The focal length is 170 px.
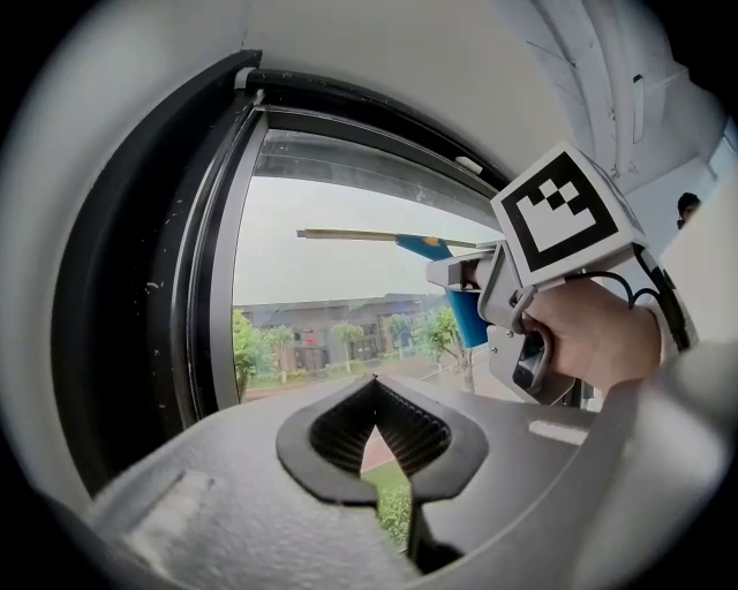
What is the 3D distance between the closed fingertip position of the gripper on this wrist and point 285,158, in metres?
0.322

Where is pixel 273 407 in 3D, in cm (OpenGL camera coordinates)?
(-4.5, -5.3, -6.5)

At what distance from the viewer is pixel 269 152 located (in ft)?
0.679

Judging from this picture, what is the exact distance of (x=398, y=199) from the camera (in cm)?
31.1

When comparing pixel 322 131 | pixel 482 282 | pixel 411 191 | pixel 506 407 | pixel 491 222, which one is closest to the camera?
pixel 506 407

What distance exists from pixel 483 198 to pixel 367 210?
425 millimetres

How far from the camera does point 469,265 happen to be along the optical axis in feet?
0.444

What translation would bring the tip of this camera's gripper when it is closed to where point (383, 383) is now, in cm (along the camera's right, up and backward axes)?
(-0.1, 0.1, 1.8)

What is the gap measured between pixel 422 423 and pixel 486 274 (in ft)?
0.364

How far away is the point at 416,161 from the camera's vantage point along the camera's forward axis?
1.086 feet

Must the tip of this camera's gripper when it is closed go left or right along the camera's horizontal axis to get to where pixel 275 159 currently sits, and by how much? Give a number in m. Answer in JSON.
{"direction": "left", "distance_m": 0.158}

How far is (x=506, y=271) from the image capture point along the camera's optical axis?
0.091m

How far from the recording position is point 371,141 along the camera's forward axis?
0.889 feet

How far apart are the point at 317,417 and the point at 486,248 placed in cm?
14.7

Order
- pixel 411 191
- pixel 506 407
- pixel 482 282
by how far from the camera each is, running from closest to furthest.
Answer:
pixel 506 407 < pixel 482 282 < pixel 411 191

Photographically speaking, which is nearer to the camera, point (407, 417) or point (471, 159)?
point (407, 417)

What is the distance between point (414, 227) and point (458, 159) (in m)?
0.160

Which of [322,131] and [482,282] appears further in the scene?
[322,131]

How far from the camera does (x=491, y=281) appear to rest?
0.100 m

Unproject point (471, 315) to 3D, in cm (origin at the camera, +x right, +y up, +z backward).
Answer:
(10.3, -2.5, -16.5)

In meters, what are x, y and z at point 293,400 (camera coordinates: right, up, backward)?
(-0.038, -0.053, -0.072)

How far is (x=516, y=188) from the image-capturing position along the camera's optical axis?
76mm

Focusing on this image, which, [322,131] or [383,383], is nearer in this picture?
[383,383]

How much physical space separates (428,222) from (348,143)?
223mm

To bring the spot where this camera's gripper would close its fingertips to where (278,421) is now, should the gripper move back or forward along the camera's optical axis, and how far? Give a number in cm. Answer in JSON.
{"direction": "back", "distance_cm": 5.4}

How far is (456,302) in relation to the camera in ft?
0.565

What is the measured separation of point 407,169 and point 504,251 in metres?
0.334
